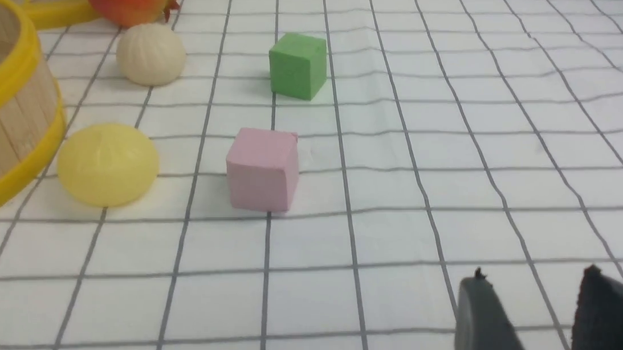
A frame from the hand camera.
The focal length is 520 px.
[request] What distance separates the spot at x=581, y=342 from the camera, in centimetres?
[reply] About 10.9 cm
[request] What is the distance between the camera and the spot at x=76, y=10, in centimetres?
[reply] About 49.5 cm
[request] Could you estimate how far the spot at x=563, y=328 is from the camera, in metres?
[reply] About 0.244 m
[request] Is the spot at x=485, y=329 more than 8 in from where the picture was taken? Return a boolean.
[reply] False
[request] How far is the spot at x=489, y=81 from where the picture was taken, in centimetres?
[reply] About 41.7 cm
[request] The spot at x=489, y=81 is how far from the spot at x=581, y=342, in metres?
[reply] About 0.339 m
